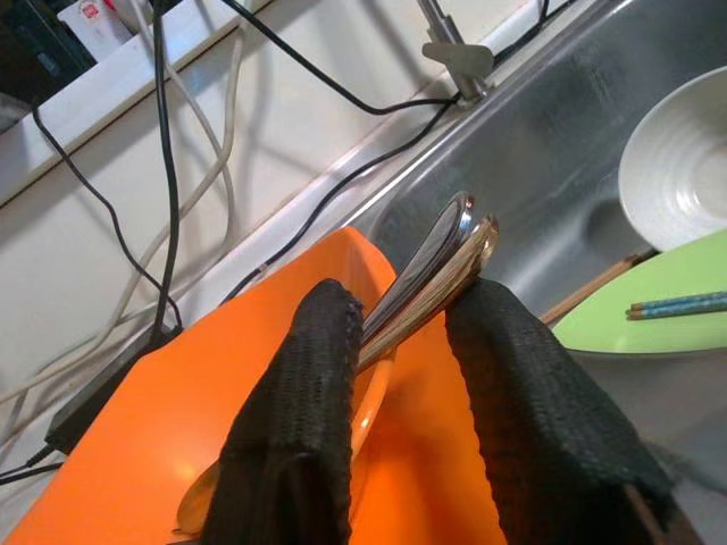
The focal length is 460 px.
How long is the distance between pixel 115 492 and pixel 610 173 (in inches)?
19.96

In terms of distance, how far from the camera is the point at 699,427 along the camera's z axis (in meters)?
0.123

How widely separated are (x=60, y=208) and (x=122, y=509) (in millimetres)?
320

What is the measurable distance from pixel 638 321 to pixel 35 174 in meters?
0.515

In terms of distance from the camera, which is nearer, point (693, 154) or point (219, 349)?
point (219, 349)

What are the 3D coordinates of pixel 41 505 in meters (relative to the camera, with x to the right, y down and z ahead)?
(-0.146, 0.102, 0.207)

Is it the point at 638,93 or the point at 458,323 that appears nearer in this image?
the point at 458,323

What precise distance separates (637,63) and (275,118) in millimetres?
375

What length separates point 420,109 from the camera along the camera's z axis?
0.509 meters

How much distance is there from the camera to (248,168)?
1.568ft

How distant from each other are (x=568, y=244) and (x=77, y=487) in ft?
1.460

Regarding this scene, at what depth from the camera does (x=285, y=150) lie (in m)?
0.489

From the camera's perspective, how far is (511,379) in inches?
2.67

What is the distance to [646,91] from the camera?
1.563 ft

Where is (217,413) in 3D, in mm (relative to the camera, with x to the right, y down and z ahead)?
(-81, 73, 248)

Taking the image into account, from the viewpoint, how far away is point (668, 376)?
139 mm

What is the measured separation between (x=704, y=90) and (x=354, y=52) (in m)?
0.324

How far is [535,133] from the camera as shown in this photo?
45.5 centimetres

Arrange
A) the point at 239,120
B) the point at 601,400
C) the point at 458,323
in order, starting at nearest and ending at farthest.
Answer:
the point at 601,400
the point at 458,323
the point at 239,120

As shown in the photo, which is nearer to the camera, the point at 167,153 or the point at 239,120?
the point at 167,153

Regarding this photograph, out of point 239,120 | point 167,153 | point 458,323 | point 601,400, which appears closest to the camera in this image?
point 601,400

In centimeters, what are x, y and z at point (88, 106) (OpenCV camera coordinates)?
(-24.1, -14.8, 39.4)

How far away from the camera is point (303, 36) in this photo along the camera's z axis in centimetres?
46.9
